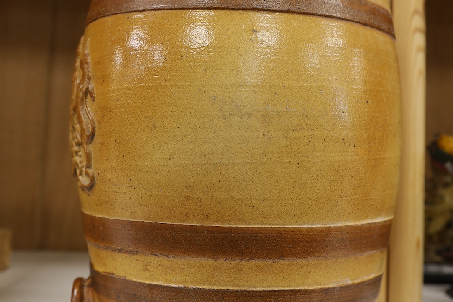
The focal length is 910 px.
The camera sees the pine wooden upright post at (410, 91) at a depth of 0.773 m.
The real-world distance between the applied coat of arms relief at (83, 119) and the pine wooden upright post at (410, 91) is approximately 0.293 m.
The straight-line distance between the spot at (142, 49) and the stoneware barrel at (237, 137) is 0.085 m.
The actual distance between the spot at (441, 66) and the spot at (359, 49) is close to 0.452 m.
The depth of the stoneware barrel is 0.560 m.
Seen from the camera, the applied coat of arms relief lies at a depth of 0.620 m.
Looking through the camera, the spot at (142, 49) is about 0.583 m away.
